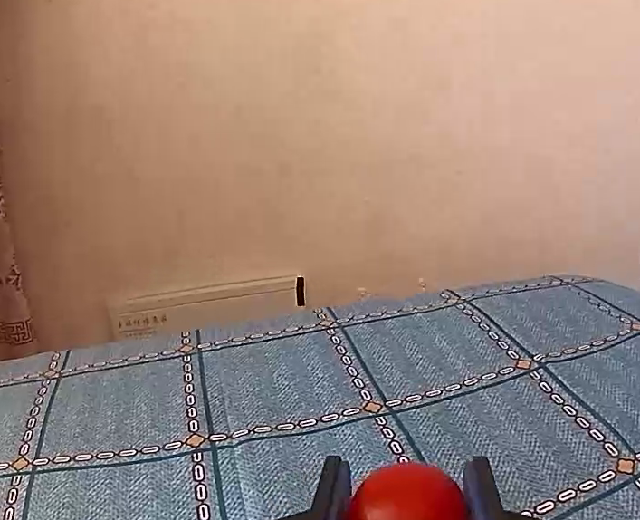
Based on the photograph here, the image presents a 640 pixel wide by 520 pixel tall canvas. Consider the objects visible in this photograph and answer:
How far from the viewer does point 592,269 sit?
1334 mm

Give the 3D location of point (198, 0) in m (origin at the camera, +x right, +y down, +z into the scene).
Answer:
(-0.239, -0.489, 0.953)

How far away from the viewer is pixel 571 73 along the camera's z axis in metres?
1.134

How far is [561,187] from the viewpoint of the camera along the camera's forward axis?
123.4 centimetres

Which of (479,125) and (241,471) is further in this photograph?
(479,125)

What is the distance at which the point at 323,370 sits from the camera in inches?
16.88

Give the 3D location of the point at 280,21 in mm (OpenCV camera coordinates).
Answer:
(-87, -457, 998)

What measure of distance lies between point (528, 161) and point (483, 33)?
313mm

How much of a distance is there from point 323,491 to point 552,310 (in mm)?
442

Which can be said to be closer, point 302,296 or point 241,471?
point 241,471

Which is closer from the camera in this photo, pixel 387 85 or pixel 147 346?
pixel 147 346

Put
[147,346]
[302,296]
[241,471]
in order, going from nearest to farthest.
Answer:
[241,471]
[147,346]
[302,296]

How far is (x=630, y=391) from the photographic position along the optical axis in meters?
0.354

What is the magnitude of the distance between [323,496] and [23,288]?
115.8 centimetres

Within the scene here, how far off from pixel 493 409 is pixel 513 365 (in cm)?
5.7

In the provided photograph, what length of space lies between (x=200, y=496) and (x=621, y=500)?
0.253 metres

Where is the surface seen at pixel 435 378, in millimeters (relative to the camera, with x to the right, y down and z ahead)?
(88, 89, 410)

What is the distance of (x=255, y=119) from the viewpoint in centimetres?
105.8

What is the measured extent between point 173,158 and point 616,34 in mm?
1029

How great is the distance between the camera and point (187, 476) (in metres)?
0.321

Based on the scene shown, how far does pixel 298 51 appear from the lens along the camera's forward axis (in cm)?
102.5

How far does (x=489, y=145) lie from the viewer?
1.166 metres

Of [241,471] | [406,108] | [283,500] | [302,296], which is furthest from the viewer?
[302,296]
